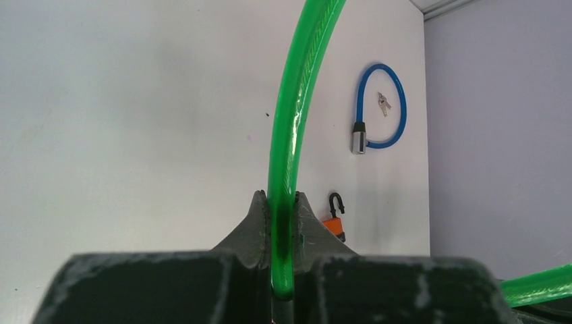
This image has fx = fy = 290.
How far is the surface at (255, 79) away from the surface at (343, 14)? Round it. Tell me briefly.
Roughly 28 cm in a straight line.
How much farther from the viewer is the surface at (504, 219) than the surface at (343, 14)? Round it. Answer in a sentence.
The surface at (504, 219) sits 12 cm further back.
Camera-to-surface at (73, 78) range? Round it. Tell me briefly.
Looks like 27 cm.
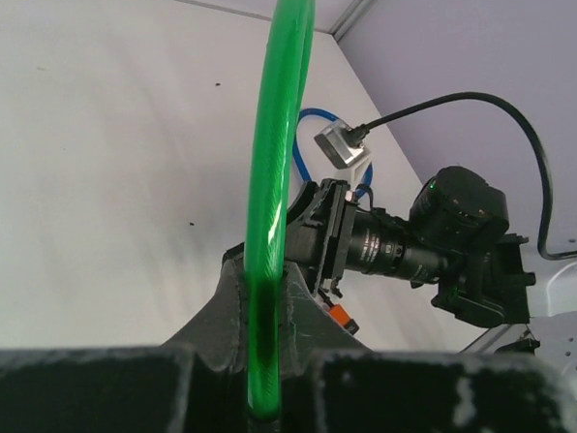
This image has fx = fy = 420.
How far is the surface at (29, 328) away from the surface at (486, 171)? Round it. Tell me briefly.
Roughly 79 cm in a straight line.
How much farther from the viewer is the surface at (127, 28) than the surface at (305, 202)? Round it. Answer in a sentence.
The surface at (127, 28) sits 18 cm further back.
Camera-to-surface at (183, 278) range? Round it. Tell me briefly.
Looks like 45 cm.
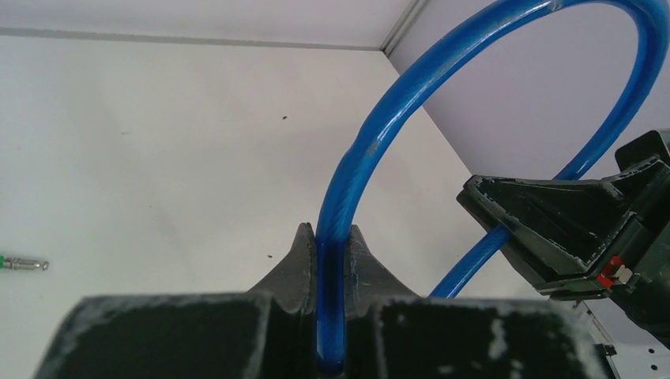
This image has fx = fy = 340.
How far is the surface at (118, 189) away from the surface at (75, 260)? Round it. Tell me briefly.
Roughly 9 cm in a straight line.
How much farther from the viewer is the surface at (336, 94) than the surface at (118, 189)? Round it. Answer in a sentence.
The surface at (336, 94) sits 30 cm further back.
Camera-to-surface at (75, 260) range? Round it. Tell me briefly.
Looks like 35 cm.
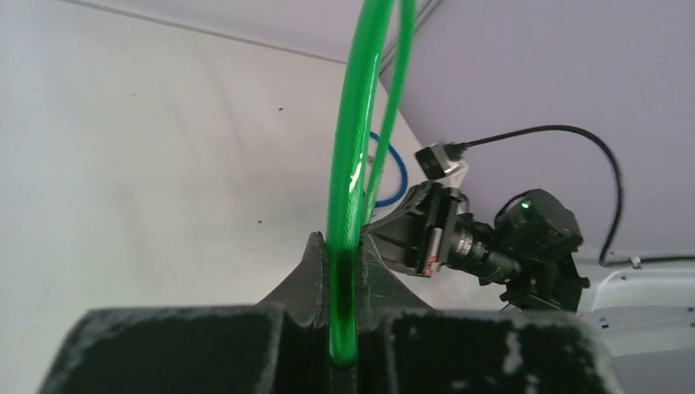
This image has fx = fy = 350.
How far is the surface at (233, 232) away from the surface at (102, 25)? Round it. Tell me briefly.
Roughly 39 cm in a straight line.
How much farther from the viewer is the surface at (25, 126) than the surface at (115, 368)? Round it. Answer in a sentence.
The surface at (25, 126) sits 36 cm further back.
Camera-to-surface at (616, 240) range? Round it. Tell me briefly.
Looks like 70 cm.
